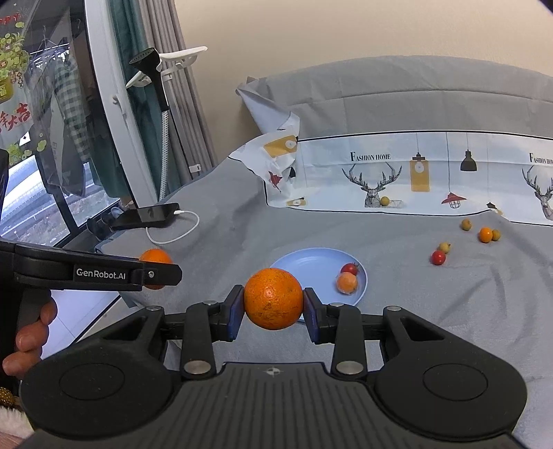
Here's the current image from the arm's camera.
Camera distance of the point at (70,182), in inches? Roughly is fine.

45 in from the camera.

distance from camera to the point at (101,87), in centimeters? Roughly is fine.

86 cm.

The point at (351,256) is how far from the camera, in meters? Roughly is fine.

I'd estimate 0.54 m.

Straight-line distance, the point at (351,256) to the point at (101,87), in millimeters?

Approximately 1259 mm.

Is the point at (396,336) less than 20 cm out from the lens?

Yes

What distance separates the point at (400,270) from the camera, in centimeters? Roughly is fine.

I'd say 47 cm.

